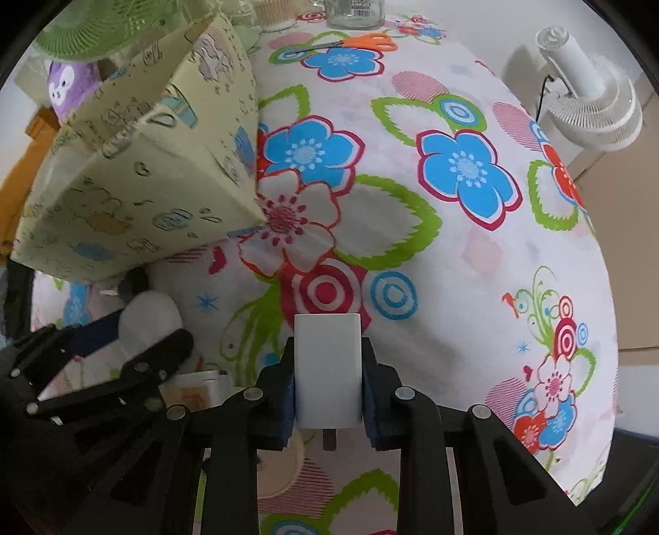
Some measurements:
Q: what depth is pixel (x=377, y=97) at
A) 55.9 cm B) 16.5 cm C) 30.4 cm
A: B) 16.5 cm
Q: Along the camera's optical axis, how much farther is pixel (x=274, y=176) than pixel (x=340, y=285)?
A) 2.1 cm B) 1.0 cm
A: A) 2.1 cm
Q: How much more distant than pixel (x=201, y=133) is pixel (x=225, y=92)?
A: 2.0 cm
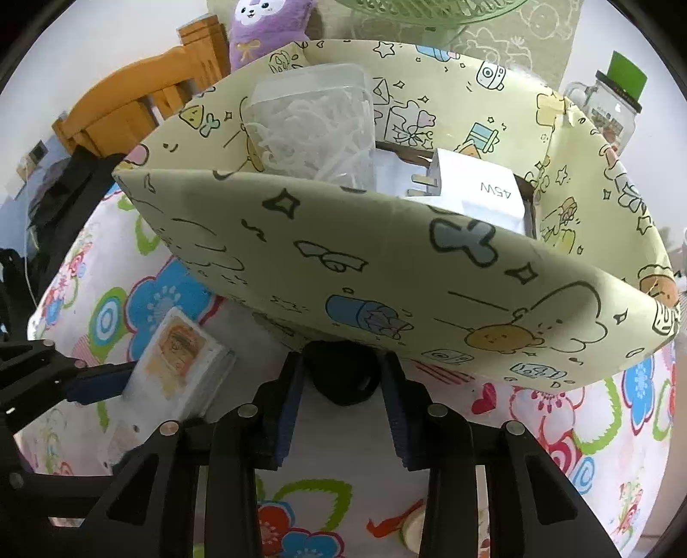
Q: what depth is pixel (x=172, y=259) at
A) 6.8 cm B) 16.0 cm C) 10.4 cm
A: B) 16.0 cm
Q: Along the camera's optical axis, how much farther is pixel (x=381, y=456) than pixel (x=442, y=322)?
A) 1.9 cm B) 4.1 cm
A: B) 4.1 cm
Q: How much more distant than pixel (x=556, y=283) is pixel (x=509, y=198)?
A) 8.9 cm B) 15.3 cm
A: A) 8.9 cm
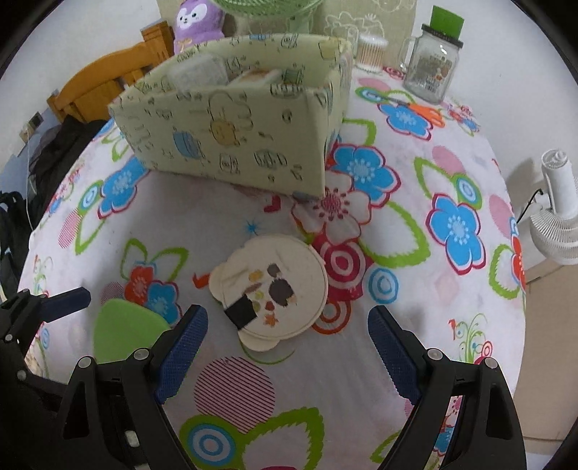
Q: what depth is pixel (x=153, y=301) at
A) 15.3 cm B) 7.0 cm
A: A) 15.3 cm
